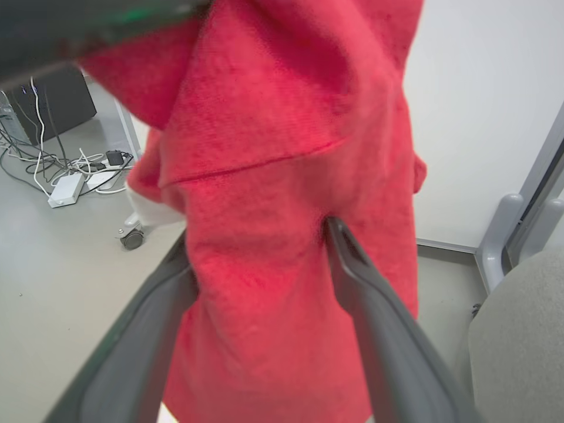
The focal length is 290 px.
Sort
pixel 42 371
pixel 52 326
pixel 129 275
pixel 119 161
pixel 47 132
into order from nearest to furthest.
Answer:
pixel 42 371, pixel 52 326, pixel 129 275, pixel 119 161, pixel 47 132

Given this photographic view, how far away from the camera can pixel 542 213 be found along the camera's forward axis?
2.001 feet

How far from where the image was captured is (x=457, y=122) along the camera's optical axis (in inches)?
22.09

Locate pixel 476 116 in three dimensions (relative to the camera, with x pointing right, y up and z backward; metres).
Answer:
(0.369, 0.180, -0.546)

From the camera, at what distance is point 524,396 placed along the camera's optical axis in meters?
0.303

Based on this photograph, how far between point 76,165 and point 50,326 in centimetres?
88.4

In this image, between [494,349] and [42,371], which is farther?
[42,371]

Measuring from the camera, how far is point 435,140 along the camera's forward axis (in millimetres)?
593

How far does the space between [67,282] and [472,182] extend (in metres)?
1.037

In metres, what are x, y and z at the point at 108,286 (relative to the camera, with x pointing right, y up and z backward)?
(-0.463, -0.200, -0.740)

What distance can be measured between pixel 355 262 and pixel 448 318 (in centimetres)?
70.7

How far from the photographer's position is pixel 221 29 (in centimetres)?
6.3

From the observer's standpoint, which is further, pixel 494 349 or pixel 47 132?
pixel 47 132

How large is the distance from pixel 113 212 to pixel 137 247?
0.250 meters

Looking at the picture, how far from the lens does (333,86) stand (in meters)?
0.077

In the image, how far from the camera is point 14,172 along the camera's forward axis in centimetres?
127.1

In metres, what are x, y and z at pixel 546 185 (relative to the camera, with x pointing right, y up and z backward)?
(0.540, 0.052, -0.584)

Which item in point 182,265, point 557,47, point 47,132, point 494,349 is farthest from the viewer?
point 47,132

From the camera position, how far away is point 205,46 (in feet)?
0.210

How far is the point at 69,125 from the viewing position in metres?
1.745

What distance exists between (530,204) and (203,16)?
791 millimetres

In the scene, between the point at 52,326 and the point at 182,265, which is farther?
the point at 52,326

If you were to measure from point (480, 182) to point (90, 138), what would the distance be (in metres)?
1.896
